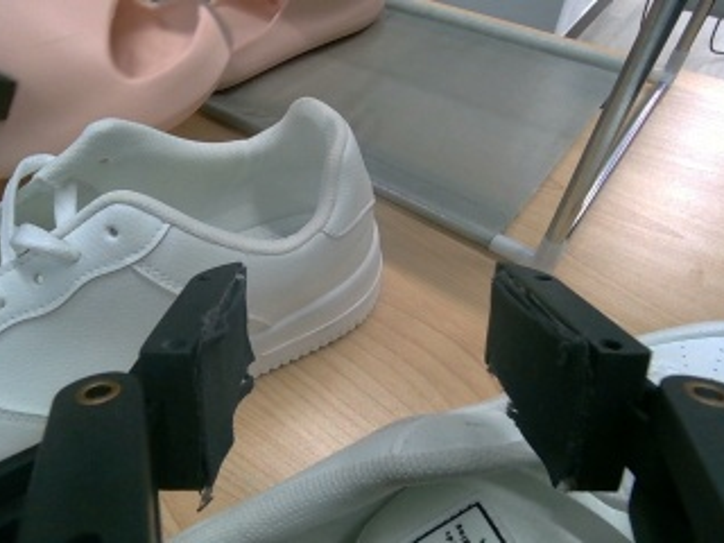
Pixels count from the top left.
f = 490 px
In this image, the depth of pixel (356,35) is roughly 0.462 m.
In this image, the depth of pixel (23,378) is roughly 0.165 m.
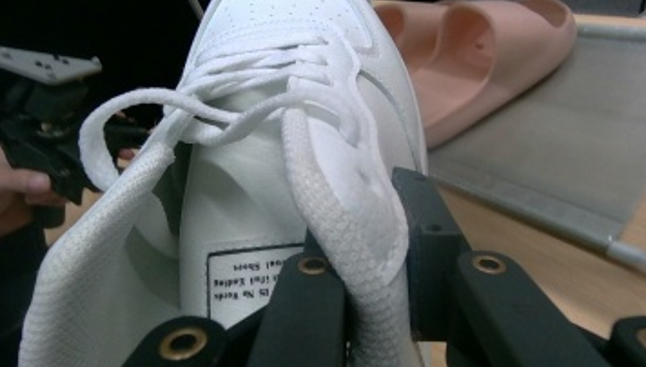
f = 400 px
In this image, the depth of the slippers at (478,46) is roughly 0.423 m.
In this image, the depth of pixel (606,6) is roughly 1.455 m.
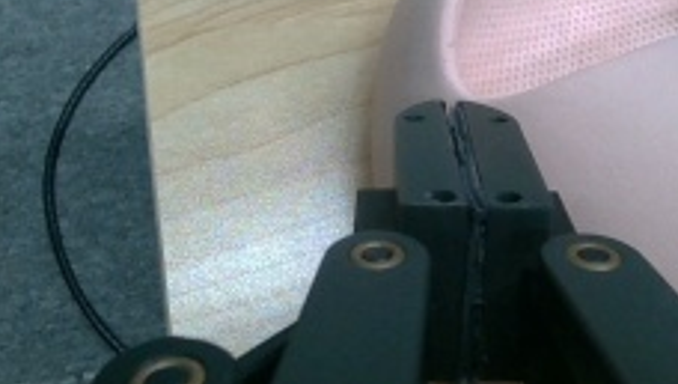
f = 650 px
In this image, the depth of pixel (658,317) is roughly 0.064 m.
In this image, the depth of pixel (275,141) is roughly 0.150 m.
